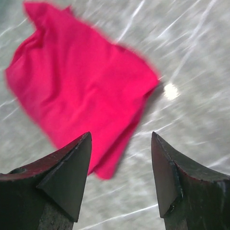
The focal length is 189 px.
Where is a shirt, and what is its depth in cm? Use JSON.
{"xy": [75, 81], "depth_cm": 29.7}
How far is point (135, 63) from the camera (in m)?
0.263
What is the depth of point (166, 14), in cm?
28.3
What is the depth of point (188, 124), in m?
0.268
